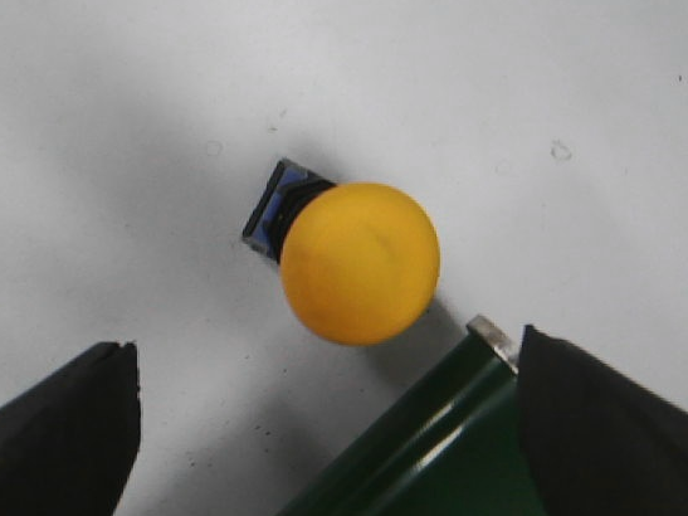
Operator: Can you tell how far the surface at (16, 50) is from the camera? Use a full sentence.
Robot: The surface at (16, 50) is at a depth of 17.9 centimetres.
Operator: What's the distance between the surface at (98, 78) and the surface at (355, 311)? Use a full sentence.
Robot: Between the surface at (98, 78) and the surface at (355, 311), the distance is 11.2 centimetres.
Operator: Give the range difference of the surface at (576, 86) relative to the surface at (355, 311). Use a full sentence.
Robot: Along the viewing axis, the surface at (576, 86) lies beyond the surface at (355, 311) by 8.9 centimetres.
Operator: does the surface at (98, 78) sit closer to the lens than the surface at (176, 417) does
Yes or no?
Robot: Yes
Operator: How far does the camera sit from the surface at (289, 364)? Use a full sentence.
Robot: In camera coordinates, the surface at (289, 364) has a depth of 22.3 centimetres.
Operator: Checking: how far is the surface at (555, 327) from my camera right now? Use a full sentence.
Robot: The surface at (555, 327) has a depth from the camera of 25.0 centimetres.
